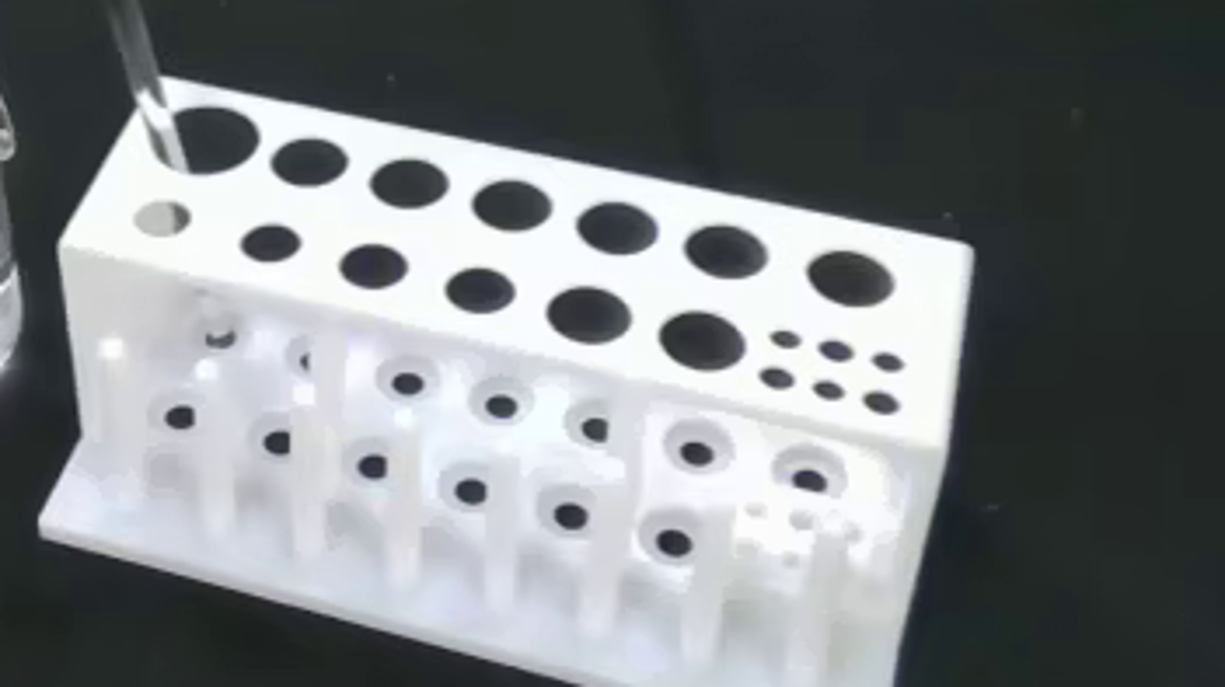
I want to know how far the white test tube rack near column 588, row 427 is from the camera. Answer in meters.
0.549 m
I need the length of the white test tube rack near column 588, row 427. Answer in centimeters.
22.7 cm
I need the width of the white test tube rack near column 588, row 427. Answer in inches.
5.2 in
